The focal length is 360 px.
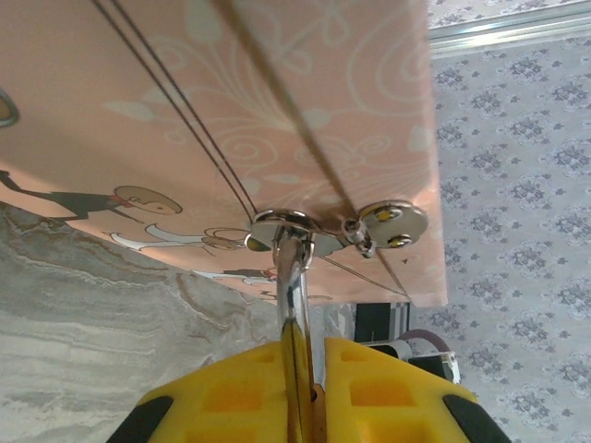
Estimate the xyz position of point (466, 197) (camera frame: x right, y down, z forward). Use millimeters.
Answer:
(294, -42, 612)

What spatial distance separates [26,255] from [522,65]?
776 mm

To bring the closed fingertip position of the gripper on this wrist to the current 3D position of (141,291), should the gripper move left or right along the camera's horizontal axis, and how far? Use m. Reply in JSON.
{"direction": "left", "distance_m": 0.063}

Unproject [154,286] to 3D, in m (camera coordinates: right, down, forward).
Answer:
(-0.058, 0.027, 0.150)

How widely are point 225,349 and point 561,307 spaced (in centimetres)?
54.5

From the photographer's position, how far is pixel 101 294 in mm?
127

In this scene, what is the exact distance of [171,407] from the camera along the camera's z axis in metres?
0.06

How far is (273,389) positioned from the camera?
0.07m

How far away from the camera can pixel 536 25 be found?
62.8 centimetres

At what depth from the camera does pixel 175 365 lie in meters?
0.16

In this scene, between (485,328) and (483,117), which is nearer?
(485,328)

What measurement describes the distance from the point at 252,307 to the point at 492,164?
54.9 centimetres

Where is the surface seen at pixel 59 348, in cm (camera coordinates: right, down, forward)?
(-7.4, 4.0, 11.3)

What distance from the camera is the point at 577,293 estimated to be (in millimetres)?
525

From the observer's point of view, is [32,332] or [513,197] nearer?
[32,332]

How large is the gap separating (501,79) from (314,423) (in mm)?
745

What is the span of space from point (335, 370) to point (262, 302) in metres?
0.17

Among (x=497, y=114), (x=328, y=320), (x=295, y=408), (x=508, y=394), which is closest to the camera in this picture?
(x=295, y=408)

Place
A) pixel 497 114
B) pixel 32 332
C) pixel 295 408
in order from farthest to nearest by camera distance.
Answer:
1. pixel 497 114
2. pixel 32 332
3. pixel 295 408

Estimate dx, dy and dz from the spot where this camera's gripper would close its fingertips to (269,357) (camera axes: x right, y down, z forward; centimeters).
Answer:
(-0.7, -0.5, -1.5)

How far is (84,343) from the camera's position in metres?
0.12

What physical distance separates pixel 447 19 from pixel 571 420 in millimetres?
661

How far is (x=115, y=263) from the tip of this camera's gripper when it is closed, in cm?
8.0

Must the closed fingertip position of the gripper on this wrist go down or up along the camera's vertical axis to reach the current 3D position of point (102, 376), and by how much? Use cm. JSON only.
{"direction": "down", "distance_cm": 2.1}

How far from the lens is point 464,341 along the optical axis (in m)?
0.56

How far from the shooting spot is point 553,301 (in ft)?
1.75

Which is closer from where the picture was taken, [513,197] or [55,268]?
[55,268]
